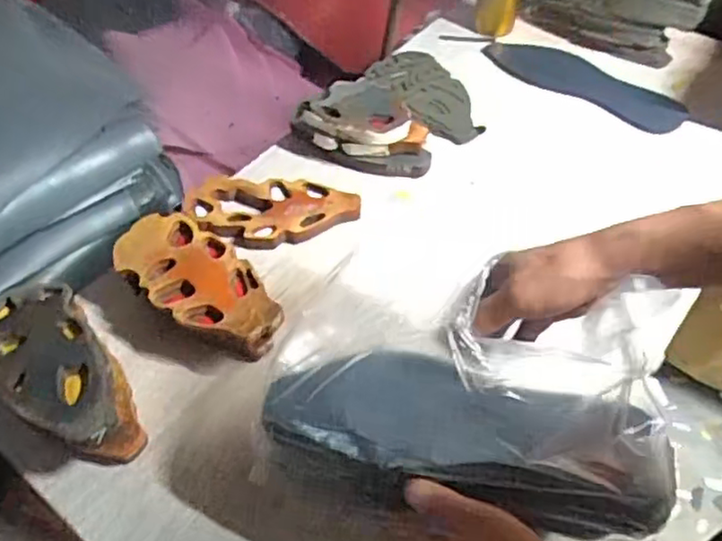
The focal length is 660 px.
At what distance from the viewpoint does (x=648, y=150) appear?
3.316 feet

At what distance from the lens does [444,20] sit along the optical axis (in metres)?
1.253

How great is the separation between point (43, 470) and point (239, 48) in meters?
2.078

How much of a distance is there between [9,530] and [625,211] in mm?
1237

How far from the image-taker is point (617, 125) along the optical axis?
1.024m

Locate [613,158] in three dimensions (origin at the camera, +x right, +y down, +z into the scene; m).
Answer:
(0.374, -0.168, 1.014)

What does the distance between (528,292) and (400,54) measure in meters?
0.779

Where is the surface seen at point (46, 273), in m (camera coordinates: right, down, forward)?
(-0.717, 0.007, 1.457)

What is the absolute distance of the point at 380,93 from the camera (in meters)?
1.013

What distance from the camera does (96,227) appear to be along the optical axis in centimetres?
149.3

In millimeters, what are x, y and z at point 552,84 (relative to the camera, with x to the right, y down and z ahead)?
(313, -305, 1108)

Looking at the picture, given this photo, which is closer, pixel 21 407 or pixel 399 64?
pixel 21 407

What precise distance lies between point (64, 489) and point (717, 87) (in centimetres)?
107.0

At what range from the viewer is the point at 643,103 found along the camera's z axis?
3.444 ft

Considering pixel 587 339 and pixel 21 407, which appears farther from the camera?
pixel 21 407

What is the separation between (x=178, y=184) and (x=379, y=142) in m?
0.936

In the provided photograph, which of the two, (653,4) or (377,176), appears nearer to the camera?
(377,176)

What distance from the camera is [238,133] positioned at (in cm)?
197.7

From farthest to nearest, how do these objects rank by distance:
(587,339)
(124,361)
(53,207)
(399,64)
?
(53,207) → (399,64) → (124,361) → (587,339)

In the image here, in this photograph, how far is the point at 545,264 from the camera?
502 millimetres

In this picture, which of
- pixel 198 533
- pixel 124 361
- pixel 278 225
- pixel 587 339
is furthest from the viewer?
pixel 278 225

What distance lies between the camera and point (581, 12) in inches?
45.21

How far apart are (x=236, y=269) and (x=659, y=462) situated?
0.449 meters
